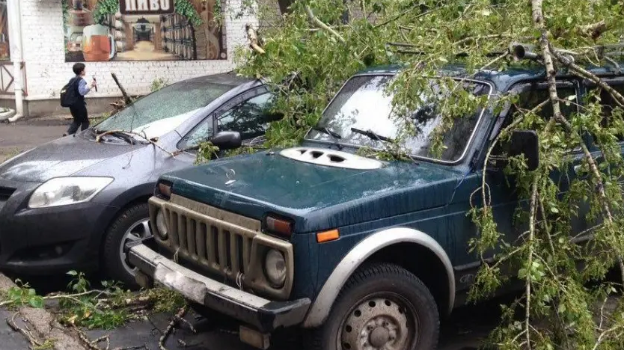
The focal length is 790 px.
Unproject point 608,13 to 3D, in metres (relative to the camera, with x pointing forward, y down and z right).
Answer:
(5.96, -1.25, 2.28)

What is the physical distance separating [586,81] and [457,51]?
0.93 m

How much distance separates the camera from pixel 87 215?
5944 mm

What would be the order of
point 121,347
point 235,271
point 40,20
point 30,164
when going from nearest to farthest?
point 235,271 → point 121,347 → point 30,164 → point 40,20

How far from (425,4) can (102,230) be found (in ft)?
10.7

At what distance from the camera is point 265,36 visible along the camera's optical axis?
722 cm

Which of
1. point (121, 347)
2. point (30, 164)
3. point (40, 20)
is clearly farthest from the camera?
point (40, 20)

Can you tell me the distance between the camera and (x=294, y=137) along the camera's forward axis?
20.3ft

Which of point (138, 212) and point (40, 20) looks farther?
point (40, 20)

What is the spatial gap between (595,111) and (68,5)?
1856 cm

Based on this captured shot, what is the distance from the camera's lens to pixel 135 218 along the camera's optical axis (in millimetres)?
6119

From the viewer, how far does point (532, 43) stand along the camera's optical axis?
208 inches

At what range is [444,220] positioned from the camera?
4.56m

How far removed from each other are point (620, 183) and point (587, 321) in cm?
108

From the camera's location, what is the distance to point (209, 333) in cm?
547

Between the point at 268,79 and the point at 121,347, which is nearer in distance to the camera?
the point at 121,347

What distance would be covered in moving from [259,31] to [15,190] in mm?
2921

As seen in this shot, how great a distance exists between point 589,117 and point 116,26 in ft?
61.3

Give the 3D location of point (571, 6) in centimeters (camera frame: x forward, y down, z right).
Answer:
(572, -124, 191)

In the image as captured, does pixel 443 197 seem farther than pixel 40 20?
No

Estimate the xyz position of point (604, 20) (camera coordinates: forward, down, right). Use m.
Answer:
(5.74, -1.14, 2.16)

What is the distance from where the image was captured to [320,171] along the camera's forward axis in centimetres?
474

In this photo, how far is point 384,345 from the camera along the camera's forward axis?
14.5 feet
